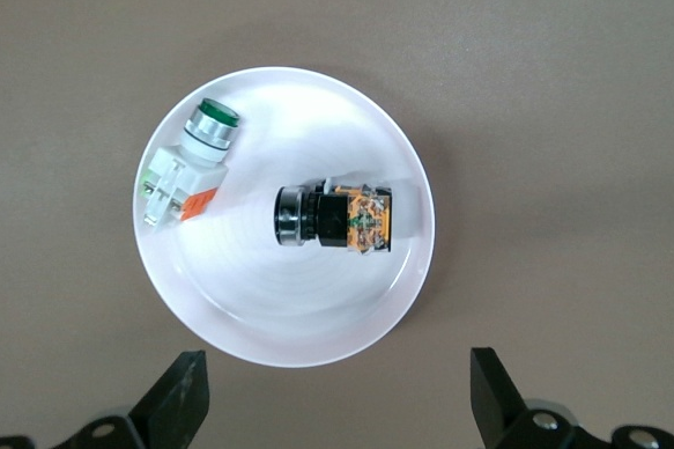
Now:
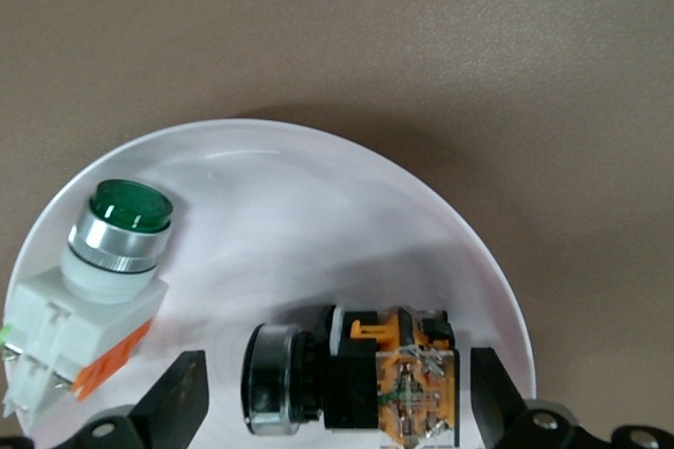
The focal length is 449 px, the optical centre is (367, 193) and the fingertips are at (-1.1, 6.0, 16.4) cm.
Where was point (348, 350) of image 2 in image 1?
[333, 194]
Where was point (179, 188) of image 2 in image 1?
[241, 109]
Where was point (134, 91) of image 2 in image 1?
[219, 52]
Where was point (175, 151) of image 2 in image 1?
[243, 85]
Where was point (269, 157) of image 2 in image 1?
[297, 93]
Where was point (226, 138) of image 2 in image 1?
[273, 79]
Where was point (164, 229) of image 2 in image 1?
[236, 127]
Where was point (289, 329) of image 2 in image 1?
[300, 189]
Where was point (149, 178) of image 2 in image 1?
[226, 101]
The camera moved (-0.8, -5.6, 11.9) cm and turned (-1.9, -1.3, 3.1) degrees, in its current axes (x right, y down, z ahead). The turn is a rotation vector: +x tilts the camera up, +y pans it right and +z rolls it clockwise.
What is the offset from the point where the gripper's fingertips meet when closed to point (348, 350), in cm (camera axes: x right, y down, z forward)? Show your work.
In image 1: (333, 194)
Lens distortion: small
Without the rotation = (333, 194) rotated by (1.9, 1.3, -3.1) degrees = (343, 181)
Shift in y = 181 - 350 = -169 px
Pixels from centre = 181 - 193 = -12 px
Depth = (focal length * move down - pixels from centre * move ahead) / shift = (449 * (-5.6) - (-12) * 11.9) / (-169) = (-2514.4 - (-142.8)) / (-169) = -2371.6 / (-169) = 14.0 cm
Right of the camera = (x - centre x) * depth / focal length = (348 - 367) * 14.0 / 449 = -0.6 cm
Down from the camera = (y - centre y) * depth / focal length = (350 - 193) * 14.0 / 449 = 4.9 cm
From the fingertips = (right, down, depth) - fingertips = (-0.6, 4.9, 14.0) - (-1.1, 6.0, 16.4) = (0.5, -1.1, -2.4) cm
Between the fingers? maybe
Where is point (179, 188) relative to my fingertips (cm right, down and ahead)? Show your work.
In image 1: (241, 109)
Lens distortion: small
Without the rotation = (241, 109) rotated by (1.9, 1.3, -3.1) degrees = (246, 101)
Shift in y = 101 - 188 = -87 px
Pixels from centre = 101 - 193 = -92 px
Depth = (focal length * move down - pixels from centre * move ahead) / shift = (449 * (-5.6) - (-92) * 11.9) / (-87) = (-2514.4 - (-1094.8)) / (-87) = -1419.6 / (-87) = 16.3 cm
Right of the camera = (x - centre x) * depth / focal length = (179 - 367) * 16.3 / 449 = -6.8 cm
Down from the camera = (y - centre y) * depth / focal length = (188 - 193) * 16.3 / 449 = -0.2 cm
From the fingertips = (right, down, depth) - fingertips = (-6.8, -0.2, 16.3) - (-1.1, 6.0, 16.4) = (-5.7, -6.2, -0.1) cm
Between the fingers? no
